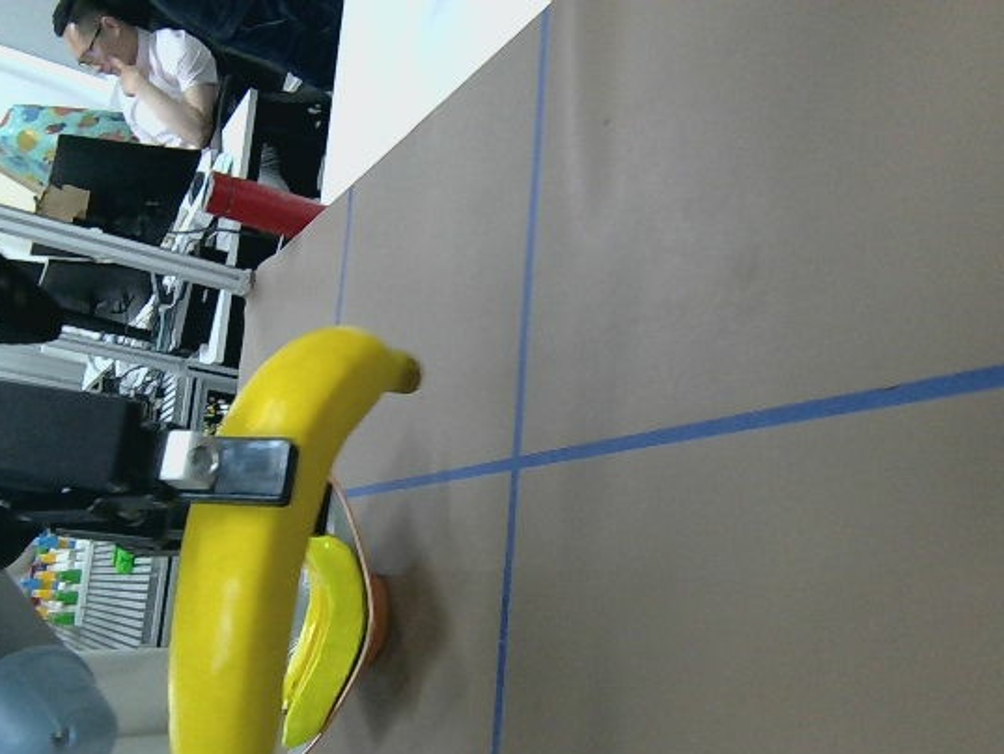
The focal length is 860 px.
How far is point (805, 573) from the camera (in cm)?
44.0
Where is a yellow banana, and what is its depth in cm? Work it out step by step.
Position in the image: (329, 652)
Edges: (314, 736), (343, 544)
Apparent span = sqrt((343 - 314)**2 + (736 - 544)**2) = 194 px
True span ~ 17.5 cm
Distance = focal length * true span / apparent span = 860 * 17.5 / 194 = 77.6 cm
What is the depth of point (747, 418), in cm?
48.9
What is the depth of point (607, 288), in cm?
61.6
